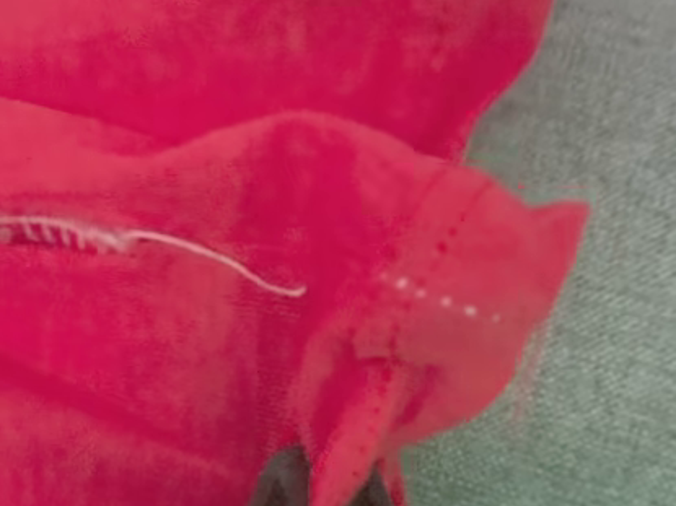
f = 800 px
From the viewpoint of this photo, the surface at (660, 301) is 108 millimetres away.
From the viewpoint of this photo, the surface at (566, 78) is 116 millimetres away.
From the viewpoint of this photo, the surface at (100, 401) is 105 millimetres away.
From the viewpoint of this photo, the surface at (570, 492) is 102 millimetres away.
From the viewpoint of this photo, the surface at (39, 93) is 115 millimetres away.
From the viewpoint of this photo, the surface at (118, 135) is 112 millimetres away.
